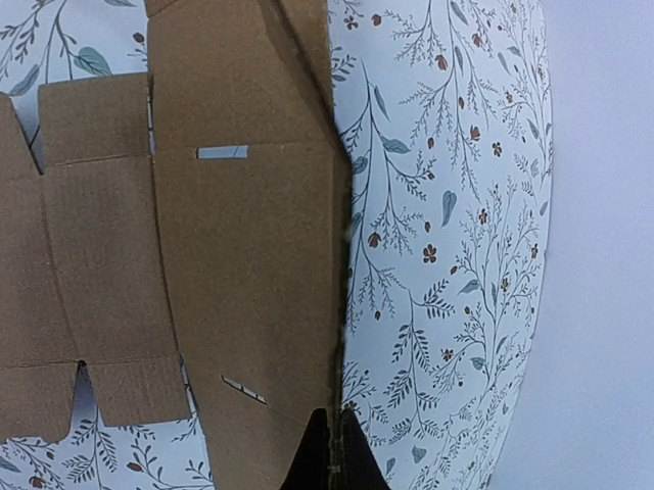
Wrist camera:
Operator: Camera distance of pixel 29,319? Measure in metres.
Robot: Pixel 29,319 sits 0.134 m from the camera.
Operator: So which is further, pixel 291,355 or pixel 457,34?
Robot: Of the two, pixel 291,355 and pixel 457,34, the farther is pixel 457,34.
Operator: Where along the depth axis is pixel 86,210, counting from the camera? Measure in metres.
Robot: In this image, the depth of pixel 86,210 is roughly 0.144 m.
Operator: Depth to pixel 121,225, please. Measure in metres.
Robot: The camera sees pixel 121,225 at a depth of 0.154 m.
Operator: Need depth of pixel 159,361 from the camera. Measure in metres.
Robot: Pixel 159,361 sits 0.174 m from the camera.
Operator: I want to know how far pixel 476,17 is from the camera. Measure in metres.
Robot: The camera is separated from pixel 476,17 by 0.295 m.
